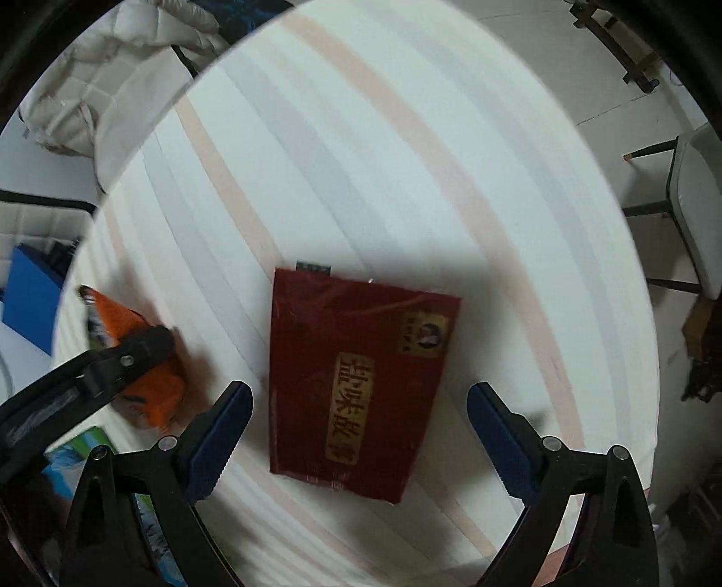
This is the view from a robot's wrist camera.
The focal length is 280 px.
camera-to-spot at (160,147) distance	11.1 cm
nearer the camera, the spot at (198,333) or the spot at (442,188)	the spot at (442,188)
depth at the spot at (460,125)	9.0 cm
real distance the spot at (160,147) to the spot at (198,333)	11.2 cm
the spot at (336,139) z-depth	9.9 cm
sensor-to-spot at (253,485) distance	14.0 cm
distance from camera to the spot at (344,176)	10.1 cm
